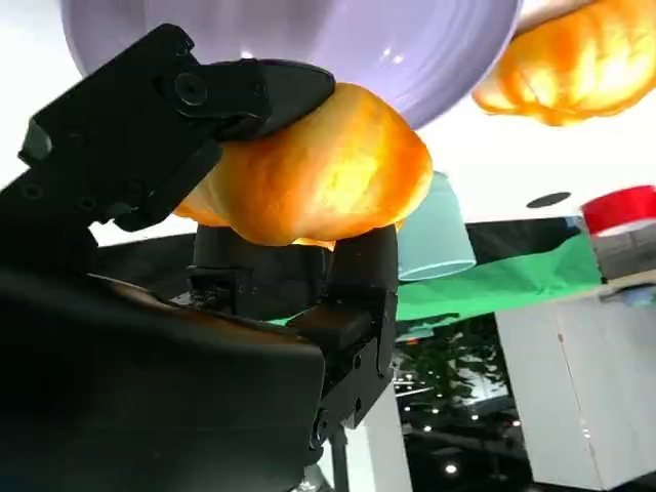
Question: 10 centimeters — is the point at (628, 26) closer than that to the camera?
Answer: No.

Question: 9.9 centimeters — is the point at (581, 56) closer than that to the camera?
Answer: No.

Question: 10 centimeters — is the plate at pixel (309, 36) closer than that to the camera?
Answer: No.

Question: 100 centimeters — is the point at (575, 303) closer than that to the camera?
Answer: No.

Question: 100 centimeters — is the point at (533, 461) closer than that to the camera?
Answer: No.

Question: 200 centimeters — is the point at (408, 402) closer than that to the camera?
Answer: No.

